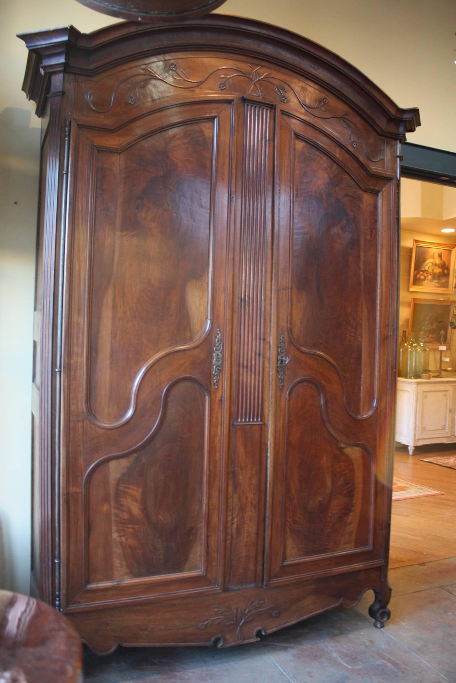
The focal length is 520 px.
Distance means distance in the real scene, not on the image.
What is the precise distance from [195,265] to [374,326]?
2.72 ft

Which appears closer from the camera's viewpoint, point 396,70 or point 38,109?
point 38,109

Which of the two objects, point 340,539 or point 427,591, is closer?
point 340,539

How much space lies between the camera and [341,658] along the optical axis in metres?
2.01

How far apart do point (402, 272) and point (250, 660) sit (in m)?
5.31

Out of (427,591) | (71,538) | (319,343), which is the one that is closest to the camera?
(71,538)

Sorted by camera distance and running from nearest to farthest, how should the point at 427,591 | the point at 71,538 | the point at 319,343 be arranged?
the point at 71,538
the point at 319,343
the point at 427,591

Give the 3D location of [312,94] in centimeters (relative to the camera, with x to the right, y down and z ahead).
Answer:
(33, -96, 201)

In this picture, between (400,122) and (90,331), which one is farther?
(400,122)

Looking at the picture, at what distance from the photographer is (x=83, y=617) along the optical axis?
5.69 feet

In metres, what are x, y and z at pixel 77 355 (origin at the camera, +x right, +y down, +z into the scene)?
(-0.49, 0.04, 1.70)

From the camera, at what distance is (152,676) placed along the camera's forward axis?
1.87 metres

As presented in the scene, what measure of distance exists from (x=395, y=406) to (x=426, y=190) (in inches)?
168

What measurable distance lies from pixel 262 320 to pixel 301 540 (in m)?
0.88

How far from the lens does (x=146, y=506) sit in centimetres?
181

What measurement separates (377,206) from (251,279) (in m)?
0.70

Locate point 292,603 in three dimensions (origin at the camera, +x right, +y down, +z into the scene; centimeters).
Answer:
(25, 103, 204)

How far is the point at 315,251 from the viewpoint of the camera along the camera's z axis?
2.04 m

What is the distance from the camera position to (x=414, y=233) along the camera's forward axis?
6.43 meters

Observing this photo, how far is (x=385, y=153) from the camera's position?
221 centimetres

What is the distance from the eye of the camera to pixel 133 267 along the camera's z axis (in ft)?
5.82

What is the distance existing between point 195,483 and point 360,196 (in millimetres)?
1323

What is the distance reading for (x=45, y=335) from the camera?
66.3 inches
